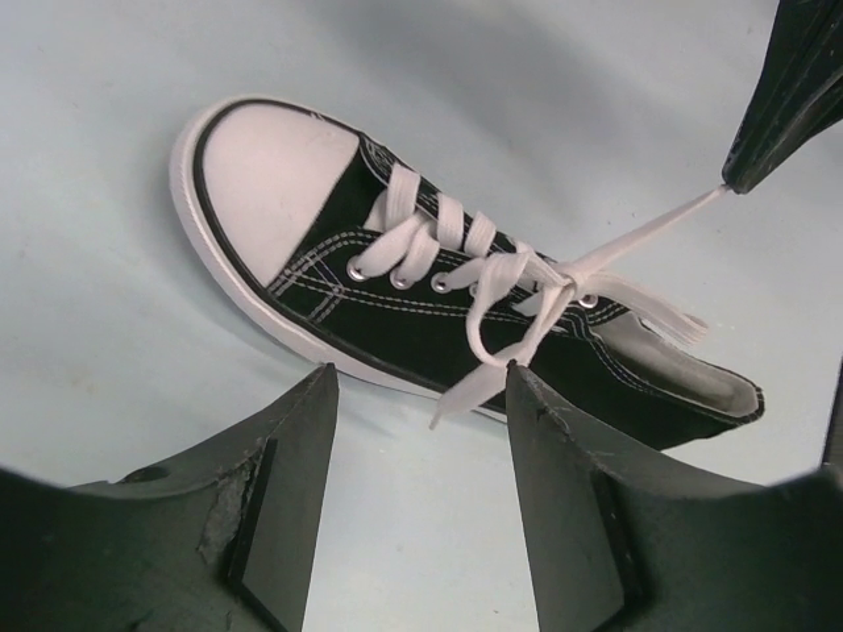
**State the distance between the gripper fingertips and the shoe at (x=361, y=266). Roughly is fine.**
It measures 6 cm.

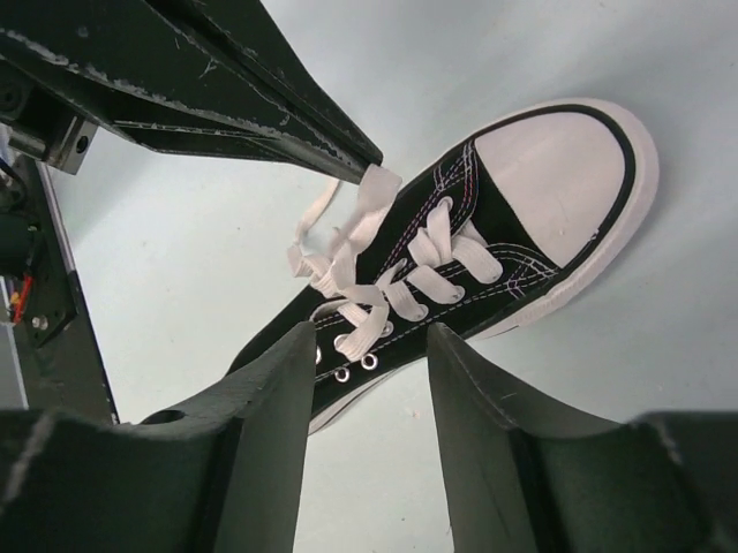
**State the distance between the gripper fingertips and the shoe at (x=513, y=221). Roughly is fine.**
It measures 7 cm.

